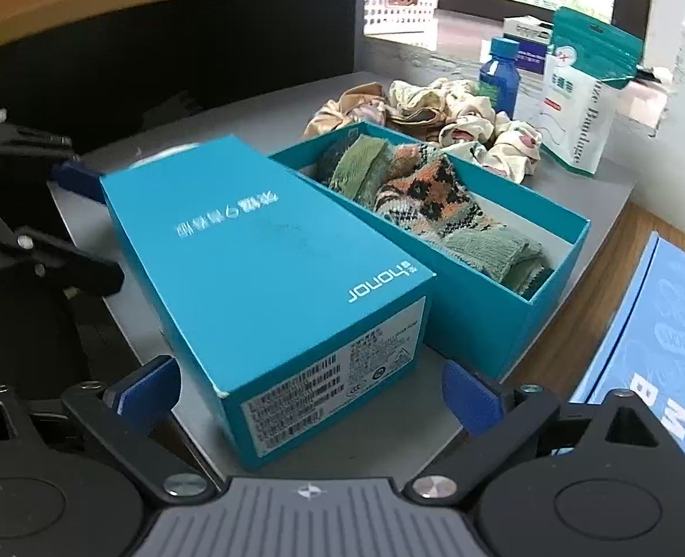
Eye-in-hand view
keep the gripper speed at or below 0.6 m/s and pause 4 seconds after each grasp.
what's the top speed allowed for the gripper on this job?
the top speed allowed is 0.6 m/s.

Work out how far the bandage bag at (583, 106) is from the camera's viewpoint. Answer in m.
0.306 meters

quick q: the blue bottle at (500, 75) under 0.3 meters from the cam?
Nope

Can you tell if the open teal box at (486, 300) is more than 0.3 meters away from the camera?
Nope

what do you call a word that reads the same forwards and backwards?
it's called a palindrome.

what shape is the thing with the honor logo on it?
a rectangular block

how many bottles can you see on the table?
there's one bottle.

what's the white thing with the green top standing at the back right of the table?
it's a packaging pouch with a white body and a green top.

